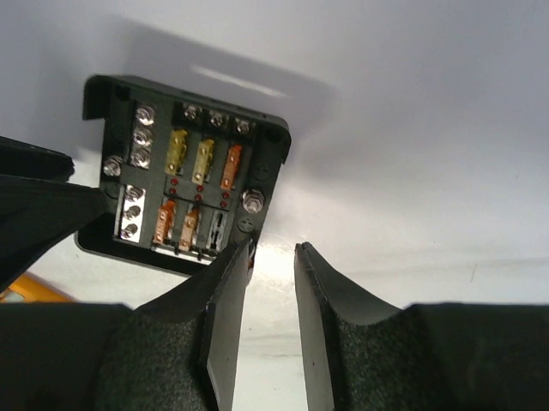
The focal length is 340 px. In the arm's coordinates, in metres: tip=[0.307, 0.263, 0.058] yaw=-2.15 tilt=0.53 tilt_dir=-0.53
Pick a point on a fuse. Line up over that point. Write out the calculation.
Fuse: at (204, 153)
Going straight down, the gripper lands at: (267, 228)
Error right in the image ≈ -0.026 m
Error up in the image ≈ 0.040 m
Image right, in the arm's axes = (cos(yaw), sin(yaw)) = (cos(-2.15), sin(-2.15)) = (-0.547, -0.837)
Image up, in the arm's axes = (-sin(yaw), cos(yaw)) = (0.837, -0.547)
Move = error right · image right + error up · image up = -0.026 · (-0.547, -0.837) + 0.040 · (0.837, -0.547) = (0.048, 0.000) m
Goal = tip + move = (0.307, 0.263) + (0.048, 0.000) = (0.355, 0.263) m
Length of the move = √(0.048² + 0.000²) = 0.048 m
Already lined up (within 0.02 m)? 0.048 ≥ 0.02, so no
